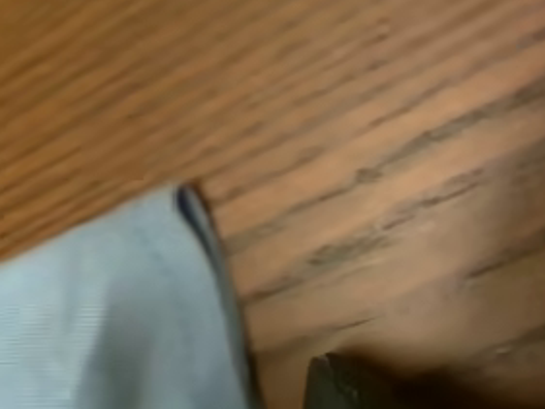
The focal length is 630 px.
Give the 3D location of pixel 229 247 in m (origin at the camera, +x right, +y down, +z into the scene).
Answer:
(-0.008, 0.008, 0.116)

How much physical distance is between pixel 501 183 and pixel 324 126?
28mm

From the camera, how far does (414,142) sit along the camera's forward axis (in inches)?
4.21

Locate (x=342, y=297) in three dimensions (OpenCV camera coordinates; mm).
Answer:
(11, 15, 109)

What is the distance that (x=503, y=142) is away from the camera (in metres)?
0.10

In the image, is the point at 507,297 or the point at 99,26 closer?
the point at 507,297

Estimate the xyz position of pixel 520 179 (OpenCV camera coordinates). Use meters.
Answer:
(0.036, -0.004, 0.102)

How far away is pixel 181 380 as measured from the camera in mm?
117

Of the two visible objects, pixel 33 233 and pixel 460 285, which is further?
pixel 33 233

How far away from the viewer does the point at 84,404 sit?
12.3 cm

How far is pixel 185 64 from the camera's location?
120 millimetres

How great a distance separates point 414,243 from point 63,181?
0.229 ft

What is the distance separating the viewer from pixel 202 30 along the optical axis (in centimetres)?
12.0

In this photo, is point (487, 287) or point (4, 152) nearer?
point (487, 287)

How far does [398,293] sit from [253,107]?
4.0 centimetres

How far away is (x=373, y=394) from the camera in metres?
0.08

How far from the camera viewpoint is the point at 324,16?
0.369 ft

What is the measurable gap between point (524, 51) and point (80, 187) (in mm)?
83

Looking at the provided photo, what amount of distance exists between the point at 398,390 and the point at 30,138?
0.287 feet

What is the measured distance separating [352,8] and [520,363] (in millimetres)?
61

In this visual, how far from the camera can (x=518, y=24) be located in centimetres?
10.3
